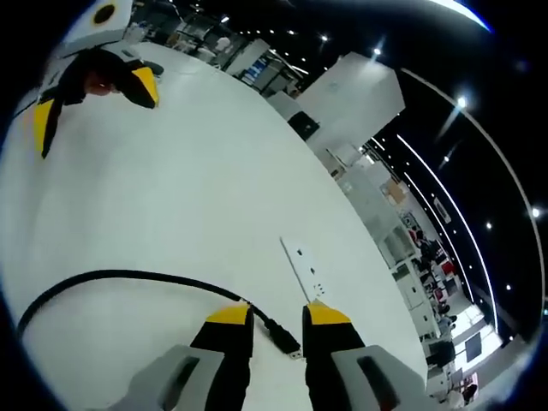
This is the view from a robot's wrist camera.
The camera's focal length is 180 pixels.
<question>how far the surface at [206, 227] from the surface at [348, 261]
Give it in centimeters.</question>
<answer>Approximately 32.4 cm.</answer>
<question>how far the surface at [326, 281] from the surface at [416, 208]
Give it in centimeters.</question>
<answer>Approximately 653.1 cm.</answer>
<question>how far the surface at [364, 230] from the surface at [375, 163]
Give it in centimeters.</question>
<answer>Approximately 166.5 cm.</answer>
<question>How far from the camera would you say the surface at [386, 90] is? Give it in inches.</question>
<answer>About 74.9 in from the camera.</answer>
